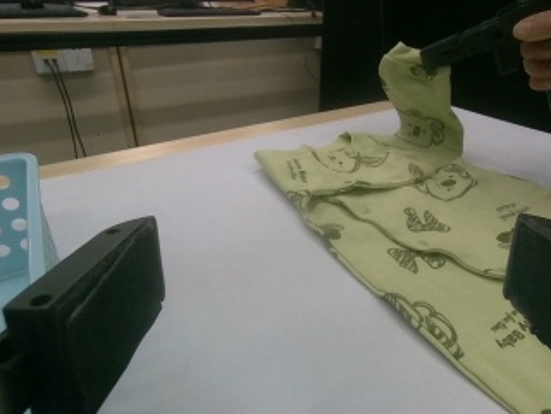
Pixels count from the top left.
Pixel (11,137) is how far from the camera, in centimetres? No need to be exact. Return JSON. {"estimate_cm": 126}
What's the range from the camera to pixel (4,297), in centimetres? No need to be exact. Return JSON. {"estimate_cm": 25}
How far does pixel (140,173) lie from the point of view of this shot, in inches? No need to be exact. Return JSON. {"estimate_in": 16}
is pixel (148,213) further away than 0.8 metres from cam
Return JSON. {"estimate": false}
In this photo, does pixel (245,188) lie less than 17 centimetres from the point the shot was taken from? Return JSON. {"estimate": false}
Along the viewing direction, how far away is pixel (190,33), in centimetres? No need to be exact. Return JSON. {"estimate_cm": 110}
